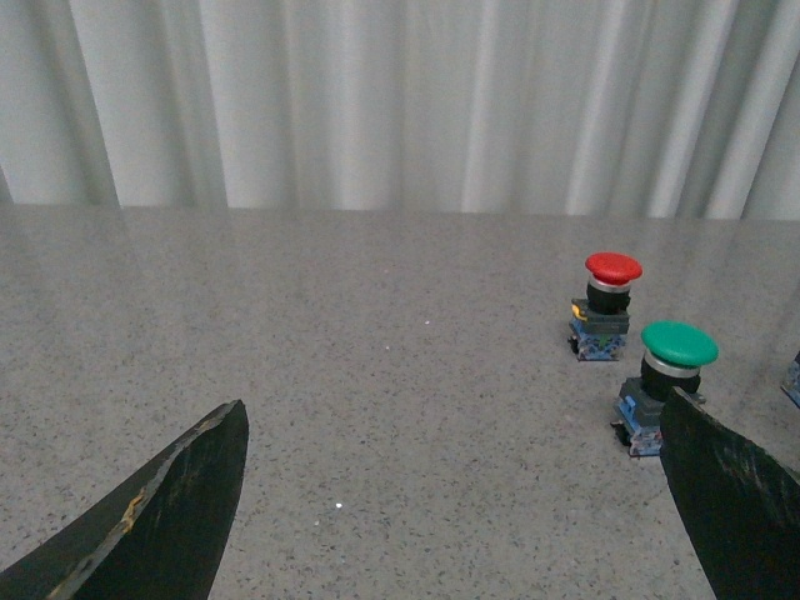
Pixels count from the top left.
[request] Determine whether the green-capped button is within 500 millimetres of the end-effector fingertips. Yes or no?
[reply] Yes.
